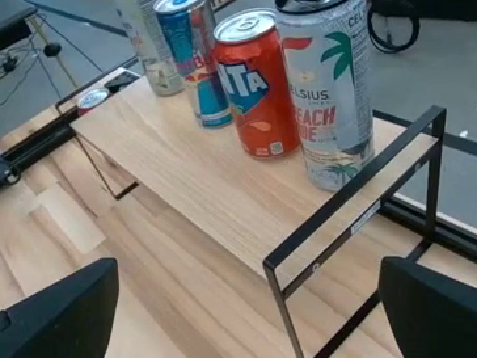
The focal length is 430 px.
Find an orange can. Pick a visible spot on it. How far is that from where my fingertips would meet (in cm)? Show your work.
Where the fingertips would meet: pixel (254, 271), depth ≈ 10.9 cm
Orange can: pixel (248, 45), depth ≈ 32.4 cm
Ahead = object depth - fingertip depth = 32.4 - 10.9 = 21.5 cm
Right of the fingertips ≈ 1.6 cm
Down from the fingertips ≈ -13.6 cm
Total distance = √(ahead² + right² + down²) = √(21.5² + 1.6² + (-13.6)²) = 25.5 cm
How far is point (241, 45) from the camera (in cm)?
32.5
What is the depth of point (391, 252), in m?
0.467
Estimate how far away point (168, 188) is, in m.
0.422
